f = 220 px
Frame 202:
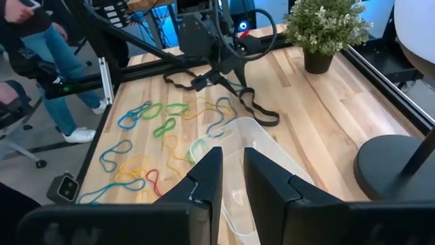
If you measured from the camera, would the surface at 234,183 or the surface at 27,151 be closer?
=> The surface at 234,183.
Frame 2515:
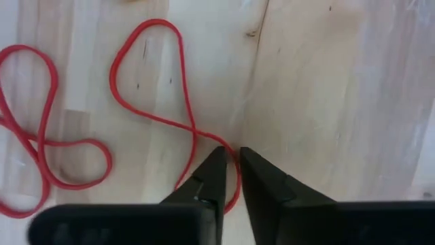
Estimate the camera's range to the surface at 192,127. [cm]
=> ~10 centimeters.
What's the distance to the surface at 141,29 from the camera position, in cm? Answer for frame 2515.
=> ~10 centimeters.
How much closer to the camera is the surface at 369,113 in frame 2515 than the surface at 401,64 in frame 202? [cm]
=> 148 centimeters.
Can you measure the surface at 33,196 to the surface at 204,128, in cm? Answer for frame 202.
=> ~169 centimeters.
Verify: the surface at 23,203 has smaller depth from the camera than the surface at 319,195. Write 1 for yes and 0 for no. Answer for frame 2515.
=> 0
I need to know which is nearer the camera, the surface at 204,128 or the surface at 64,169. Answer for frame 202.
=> The surface at 204,128.
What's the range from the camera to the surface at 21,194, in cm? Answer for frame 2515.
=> ~10 centimeters.
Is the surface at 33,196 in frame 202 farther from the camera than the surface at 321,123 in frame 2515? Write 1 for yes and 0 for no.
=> 1
